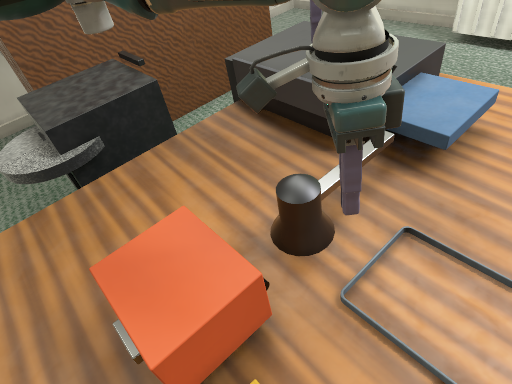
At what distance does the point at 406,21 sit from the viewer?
3.126 m

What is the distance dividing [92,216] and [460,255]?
54.0 centimetres

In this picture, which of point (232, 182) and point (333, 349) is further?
point (232, 182)

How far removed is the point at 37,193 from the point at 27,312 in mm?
1897

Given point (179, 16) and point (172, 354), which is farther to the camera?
point (179, 16)

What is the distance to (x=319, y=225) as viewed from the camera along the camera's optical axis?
43.5cm

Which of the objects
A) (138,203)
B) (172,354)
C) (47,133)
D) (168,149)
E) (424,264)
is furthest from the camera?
(47,133)

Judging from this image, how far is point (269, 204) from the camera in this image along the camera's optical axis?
1.695ft

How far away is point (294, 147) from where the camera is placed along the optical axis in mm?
614

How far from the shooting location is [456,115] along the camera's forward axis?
1.641ft

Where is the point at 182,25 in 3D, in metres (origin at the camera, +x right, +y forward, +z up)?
(-0.474, 2.167, 1.074)

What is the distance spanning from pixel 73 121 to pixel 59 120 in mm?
52

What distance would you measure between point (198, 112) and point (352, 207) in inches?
88.54

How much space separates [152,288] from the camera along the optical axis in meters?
0.317

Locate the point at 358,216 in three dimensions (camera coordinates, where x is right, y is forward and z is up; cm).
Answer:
(14.4, 47.2, -3.4)

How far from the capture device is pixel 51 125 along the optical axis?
1257mm

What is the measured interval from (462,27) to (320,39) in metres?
2.978

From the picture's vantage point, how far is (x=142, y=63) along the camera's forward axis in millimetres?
1487

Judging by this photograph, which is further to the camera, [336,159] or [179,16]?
[179,16]

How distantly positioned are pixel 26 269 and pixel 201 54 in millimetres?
2140

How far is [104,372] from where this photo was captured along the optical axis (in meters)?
0.367

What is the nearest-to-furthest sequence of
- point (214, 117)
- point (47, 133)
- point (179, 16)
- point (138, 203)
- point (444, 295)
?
point (444, 295) < point (138, 203) < point (214, 117) < point (47, 133) < point (179, 16)

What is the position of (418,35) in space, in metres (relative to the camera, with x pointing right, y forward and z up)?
(1.387, 2.867, 1.336)
